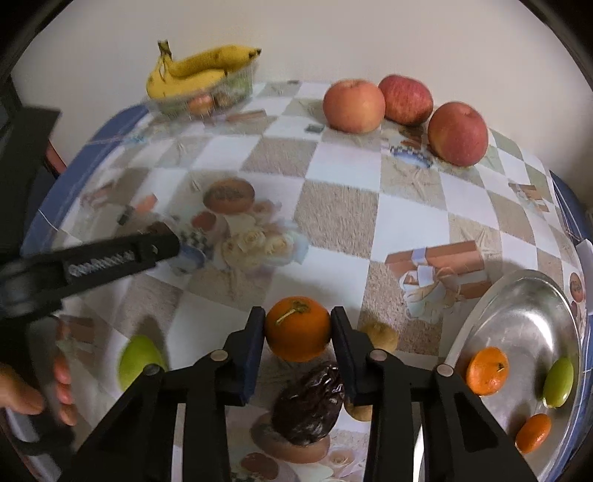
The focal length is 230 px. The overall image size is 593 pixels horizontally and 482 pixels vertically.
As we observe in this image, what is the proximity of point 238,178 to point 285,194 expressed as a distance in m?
0.053

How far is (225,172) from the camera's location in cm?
21.1

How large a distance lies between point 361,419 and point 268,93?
416mm

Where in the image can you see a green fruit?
(558, 382)

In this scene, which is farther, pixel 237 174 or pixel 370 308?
pixel 237 174

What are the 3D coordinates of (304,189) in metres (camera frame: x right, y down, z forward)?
(0.008, -0.056, 0.191)

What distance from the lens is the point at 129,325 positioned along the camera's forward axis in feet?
0.498

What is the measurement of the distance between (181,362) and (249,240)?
0.109m

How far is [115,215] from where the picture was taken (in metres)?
0.209

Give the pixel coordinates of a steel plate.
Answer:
[519,319]

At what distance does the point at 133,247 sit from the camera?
3.60 inches

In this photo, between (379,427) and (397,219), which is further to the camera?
(397,219)

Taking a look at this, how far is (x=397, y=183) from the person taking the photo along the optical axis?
185 mm

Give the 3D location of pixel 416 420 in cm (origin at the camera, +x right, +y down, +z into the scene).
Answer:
(8.2, 11.2, 10.7)

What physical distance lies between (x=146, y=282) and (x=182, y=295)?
44 millimetres

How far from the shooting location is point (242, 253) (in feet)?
0.567

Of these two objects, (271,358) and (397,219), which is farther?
(397,219)

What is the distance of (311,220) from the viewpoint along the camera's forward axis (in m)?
0.178

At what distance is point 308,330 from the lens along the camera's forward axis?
105 millimetres

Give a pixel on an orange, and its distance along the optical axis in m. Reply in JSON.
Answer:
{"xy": [298, 328], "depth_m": 0.105}
